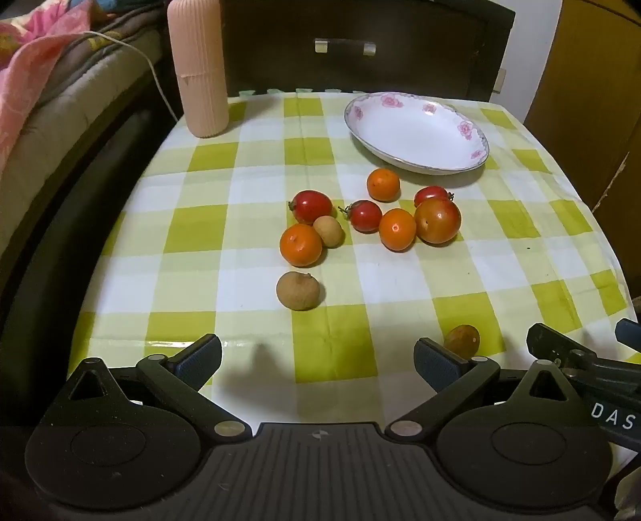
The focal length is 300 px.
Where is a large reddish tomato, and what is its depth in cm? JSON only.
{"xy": [438, 221], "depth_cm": 23.5}
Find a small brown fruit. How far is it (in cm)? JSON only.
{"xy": [463, 340], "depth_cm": 19.0}
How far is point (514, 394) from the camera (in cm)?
6.3
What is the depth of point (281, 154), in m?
0.321
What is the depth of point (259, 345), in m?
0.199
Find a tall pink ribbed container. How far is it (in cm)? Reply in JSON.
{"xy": [198, 68], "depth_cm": 25.4}
